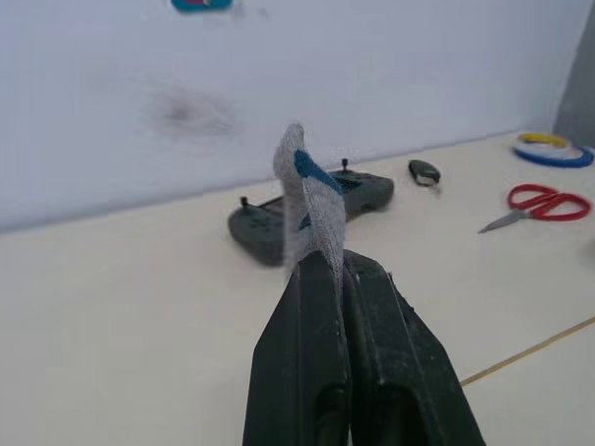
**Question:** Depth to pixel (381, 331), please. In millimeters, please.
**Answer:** ~63 mm

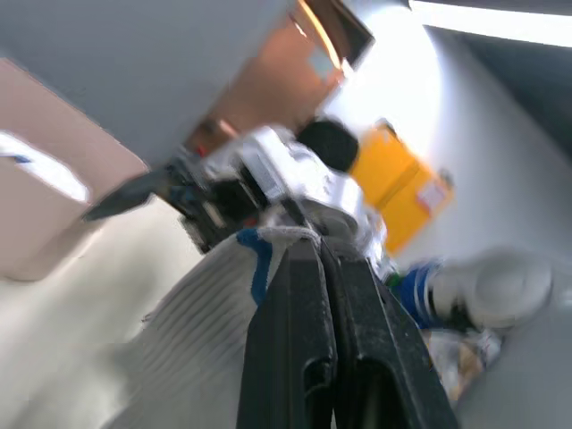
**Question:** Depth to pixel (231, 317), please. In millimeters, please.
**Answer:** ~120 mm

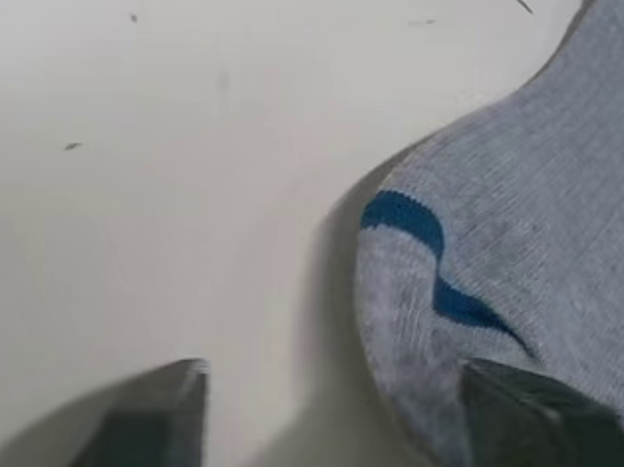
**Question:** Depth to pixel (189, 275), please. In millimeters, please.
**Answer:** ~113 mm

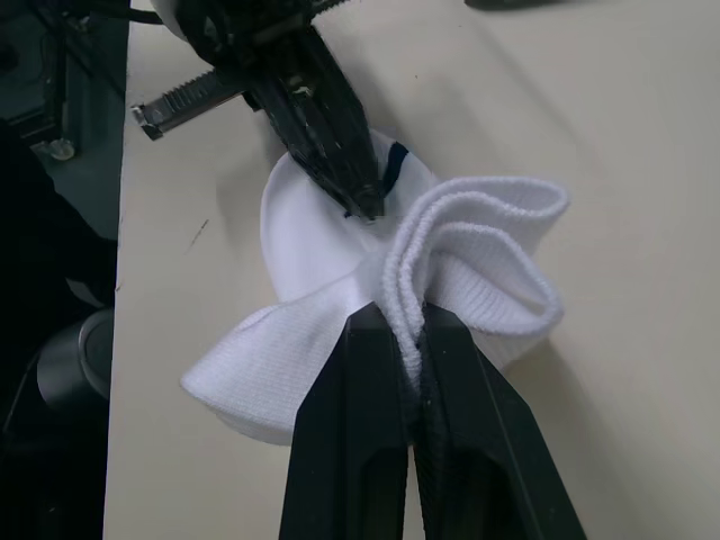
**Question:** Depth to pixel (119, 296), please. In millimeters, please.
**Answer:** ~201 mm

